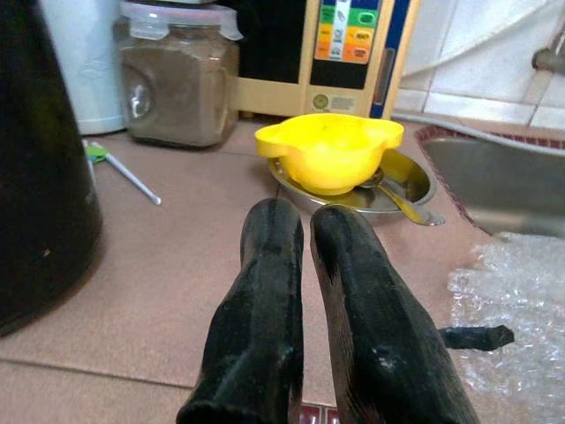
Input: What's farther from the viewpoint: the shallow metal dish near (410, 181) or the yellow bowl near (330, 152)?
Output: shallow metal dish
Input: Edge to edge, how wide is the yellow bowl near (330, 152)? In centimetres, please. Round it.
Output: 11
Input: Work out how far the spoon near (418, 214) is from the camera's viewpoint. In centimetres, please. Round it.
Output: 27
